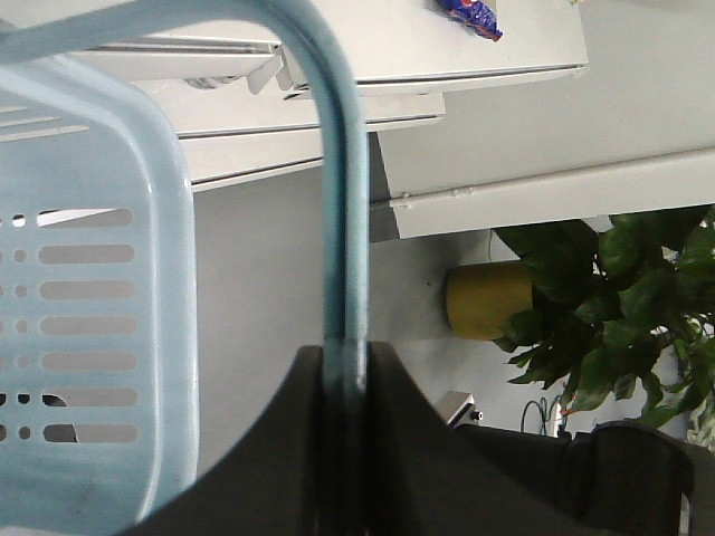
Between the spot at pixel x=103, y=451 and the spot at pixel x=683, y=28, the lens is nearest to the spot at pixel x=103, y=451.
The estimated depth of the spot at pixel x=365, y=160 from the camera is one hundred four millimetres.
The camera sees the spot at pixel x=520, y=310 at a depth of one thousand six hundred thirty-four millimetres.
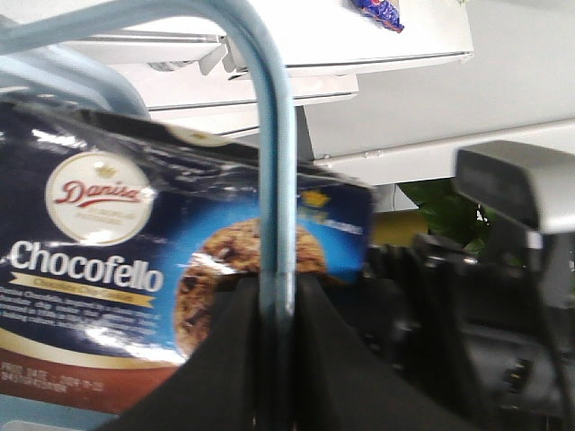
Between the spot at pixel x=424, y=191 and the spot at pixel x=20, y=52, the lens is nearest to the spot at pixel x=20, y=52.
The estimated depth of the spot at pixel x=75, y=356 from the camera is one hundred sixty-two millimetres.
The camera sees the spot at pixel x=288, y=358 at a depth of one hundred four millimetres.
